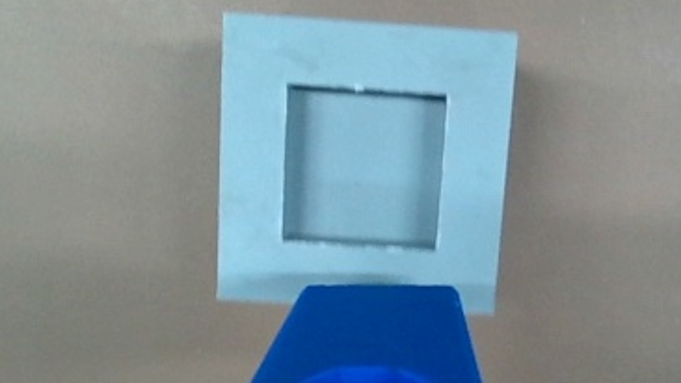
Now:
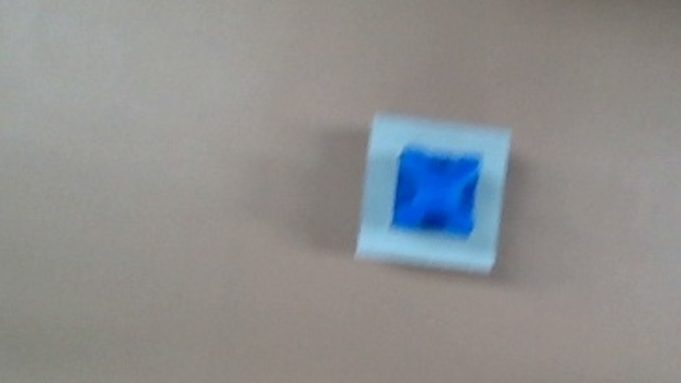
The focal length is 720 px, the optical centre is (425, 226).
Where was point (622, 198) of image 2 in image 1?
out of view
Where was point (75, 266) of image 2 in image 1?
out of view
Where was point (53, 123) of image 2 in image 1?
out of view
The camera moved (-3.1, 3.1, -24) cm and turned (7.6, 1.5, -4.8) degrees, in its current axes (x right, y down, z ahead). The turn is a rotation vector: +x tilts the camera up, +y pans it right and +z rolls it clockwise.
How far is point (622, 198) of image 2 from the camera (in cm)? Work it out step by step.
In image 1: out of view, so can't triangulate
Depth by eye ≈ 55.9 cm
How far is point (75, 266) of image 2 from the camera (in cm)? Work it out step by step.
In image 1: out of view, so can't triangulate
Depth by eye ≈ 53.6 cm
